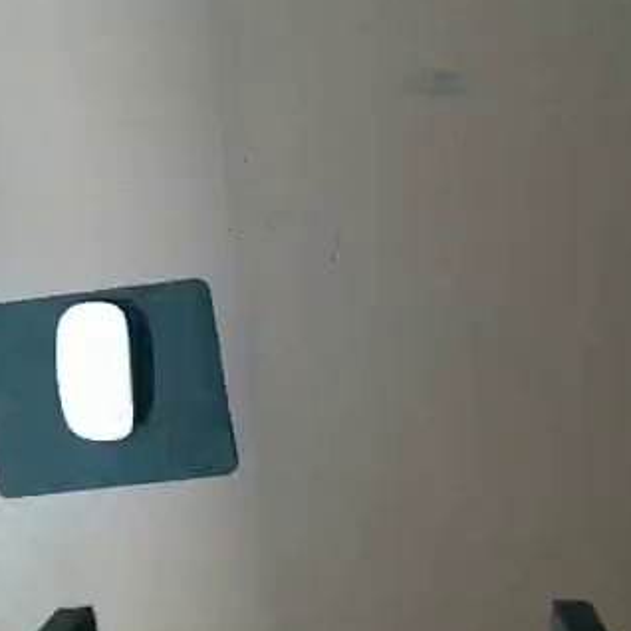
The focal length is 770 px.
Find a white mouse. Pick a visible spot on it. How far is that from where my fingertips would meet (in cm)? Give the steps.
Where the fingertips would meet: at (331, 610), depth ≈ 15.6 cm
White mouse: at (96, 362), depth ≈ 60.7 cm
Forward = object depth − fingertip depth = 60.7 − 15.6 = 45.1 cm
Right of the fingertips ≈ -21.1 cm
Down from the fingertips ≈ -3.8 cm
Total distance = √(forward² + right² + down²) = √(45.1² + (-21.1)² + (-3.8)²) = 49.9 cm
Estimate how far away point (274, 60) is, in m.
0.585
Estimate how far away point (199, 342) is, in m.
0.620
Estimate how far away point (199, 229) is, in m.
0.607
